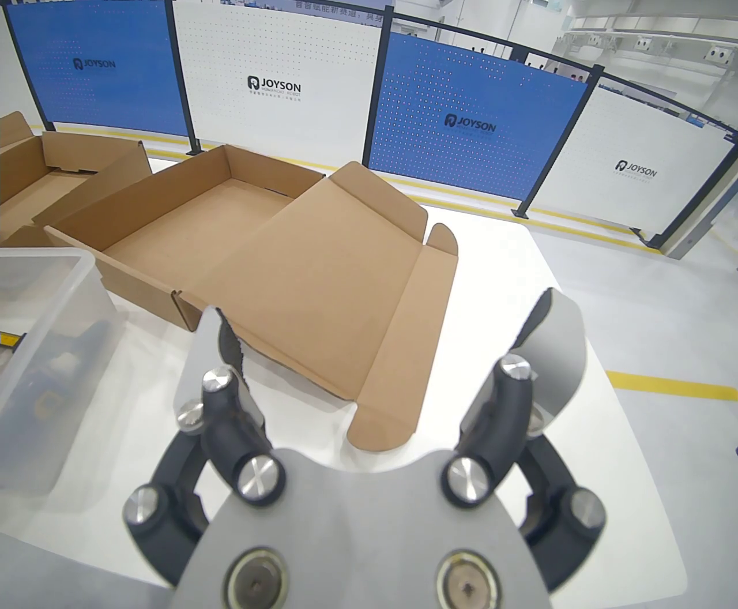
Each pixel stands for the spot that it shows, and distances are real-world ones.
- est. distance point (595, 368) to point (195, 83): 2.90 m
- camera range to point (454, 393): 0.31 m
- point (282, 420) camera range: 0.26 m
